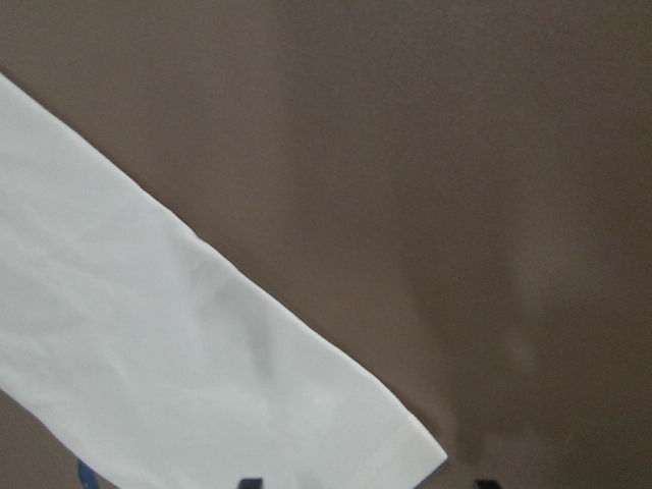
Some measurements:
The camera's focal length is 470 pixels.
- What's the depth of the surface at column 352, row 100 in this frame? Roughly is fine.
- around 17 cm
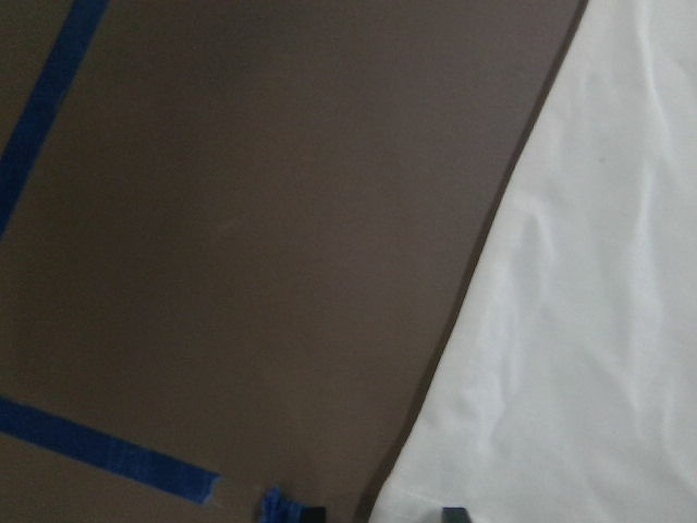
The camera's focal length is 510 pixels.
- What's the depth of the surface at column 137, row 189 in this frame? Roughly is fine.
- around 16 cm
